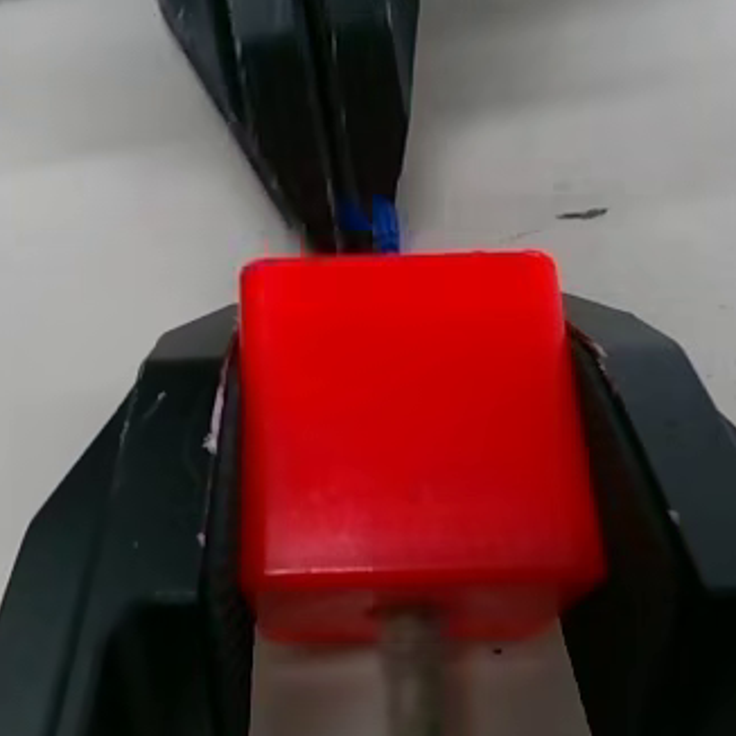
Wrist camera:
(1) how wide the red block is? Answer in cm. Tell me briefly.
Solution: The red block is approximately 2.8 cm in width.
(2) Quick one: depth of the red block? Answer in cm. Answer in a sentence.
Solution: The distance between the camera and the red block comes out to 7.3 cm.
